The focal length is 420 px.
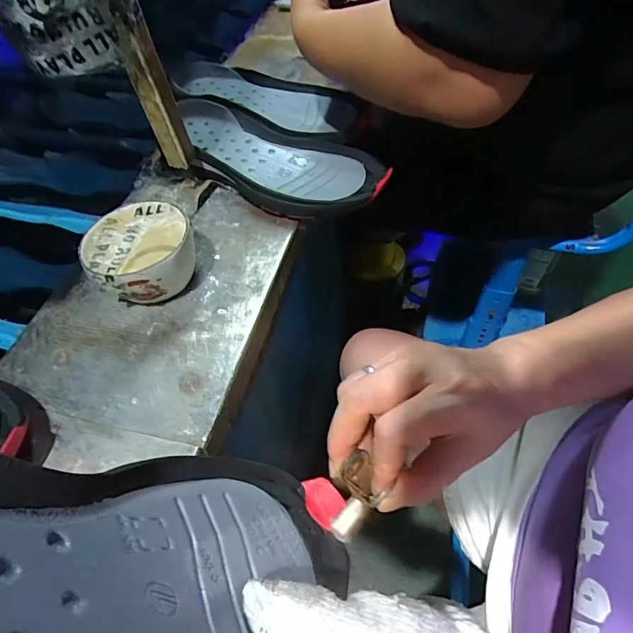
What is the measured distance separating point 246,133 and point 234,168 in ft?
0.23

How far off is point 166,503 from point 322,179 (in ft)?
1.34

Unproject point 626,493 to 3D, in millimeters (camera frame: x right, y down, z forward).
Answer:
(167, 95, 225)

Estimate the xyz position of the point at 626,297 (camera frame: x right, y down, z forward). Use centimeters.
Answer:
(22.4, -1.4, 30.3)

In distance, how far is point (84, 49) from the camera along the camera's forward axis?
39.0 cm

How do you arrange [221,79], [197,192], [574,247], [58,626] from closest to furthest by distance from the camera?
1. [58,626]
2. [197,192]
3. [574,247]
4. [221,79]

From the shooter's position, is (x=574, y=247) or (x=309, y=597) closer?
(x=309, y=597)

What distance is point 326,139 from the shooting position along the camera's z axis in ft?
1.78

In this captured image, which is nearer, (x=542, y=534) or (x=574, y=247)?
(x=542, y=534)

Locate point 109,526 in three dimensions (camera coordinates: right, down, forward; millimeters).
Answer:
(-80, 81, 164)

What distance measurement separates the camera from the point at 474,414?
20.6cm

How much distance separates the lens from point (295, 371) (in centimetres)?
73.8

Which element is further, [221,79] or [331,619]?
[221,79]

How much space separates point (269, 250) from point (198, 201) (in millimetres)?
131

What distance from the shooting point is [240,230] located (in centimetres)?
50.5

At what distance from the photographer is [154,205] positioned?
0.45m

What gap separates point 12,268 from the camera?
60.5 centimetres

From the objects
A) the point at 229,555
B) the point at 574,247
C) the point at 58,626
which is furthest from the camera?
the point at 574,247

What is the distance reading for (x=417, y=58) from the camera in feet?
1.07

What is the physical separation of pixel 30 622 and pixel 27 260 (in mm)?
622

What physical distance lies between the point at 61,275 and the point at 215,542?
524 millimetres

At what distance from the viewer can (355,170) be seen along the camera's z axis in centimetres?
50.4

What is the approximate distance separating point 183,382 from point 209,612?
0.24 m
